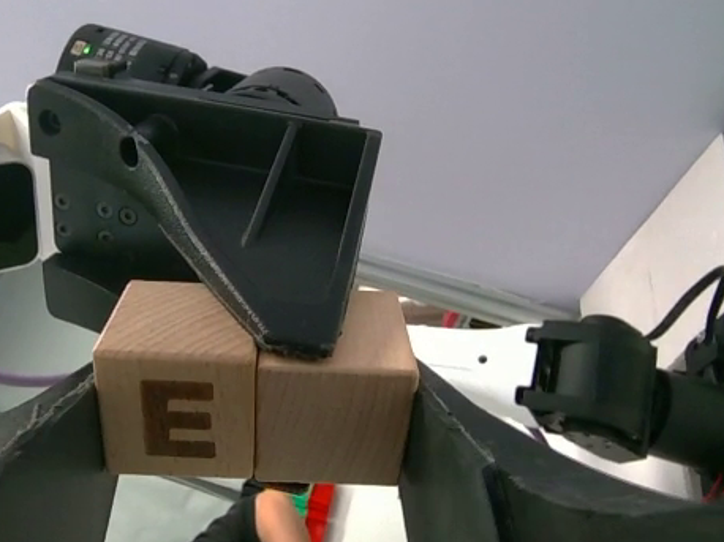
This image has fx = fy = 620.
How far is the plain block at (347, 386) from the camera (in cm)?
11.0
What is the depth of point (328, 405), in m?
0.113
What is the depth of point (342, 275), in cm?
12.6
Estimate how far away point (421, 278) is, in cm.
82.7
